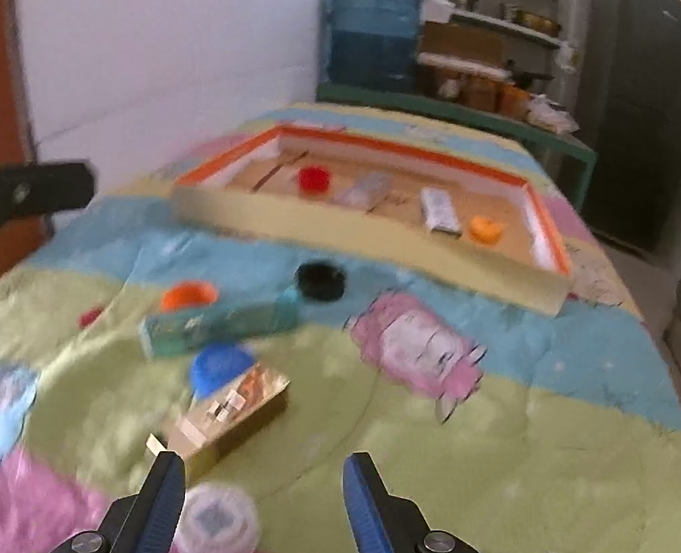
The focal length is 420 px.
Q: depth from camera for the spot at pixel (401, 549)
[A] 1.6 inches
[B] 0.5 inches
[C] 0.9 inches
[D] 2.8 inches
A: [D]
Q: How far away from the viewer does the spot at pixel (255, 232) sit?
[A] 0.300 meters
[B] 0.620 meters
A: [A]
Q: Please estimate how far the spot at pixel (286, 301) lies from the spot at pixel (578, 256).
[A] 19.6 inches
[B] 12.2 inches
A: [B]
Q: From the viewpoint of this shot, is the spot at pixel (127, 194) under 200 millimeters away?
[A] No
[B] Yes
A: [A]
